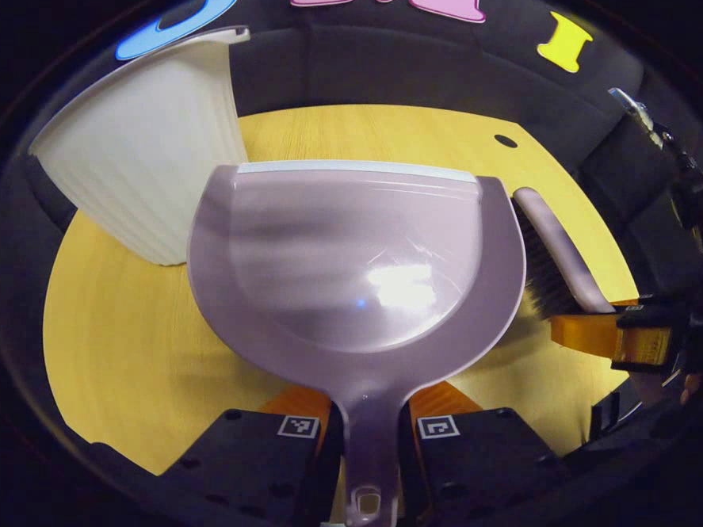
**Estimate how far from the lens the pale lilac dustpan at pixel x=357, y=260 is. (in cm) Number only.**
15.6

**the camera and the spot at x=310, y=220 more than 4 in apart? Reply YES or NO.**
YES

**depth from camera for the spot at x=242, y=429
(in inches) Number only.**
2.5

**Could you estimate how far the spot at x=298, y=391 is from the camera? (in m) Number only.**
0.104

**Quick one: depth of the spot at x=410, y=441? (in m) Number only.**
0.065

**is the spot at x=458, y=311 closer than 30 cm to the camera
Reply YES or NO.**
YES

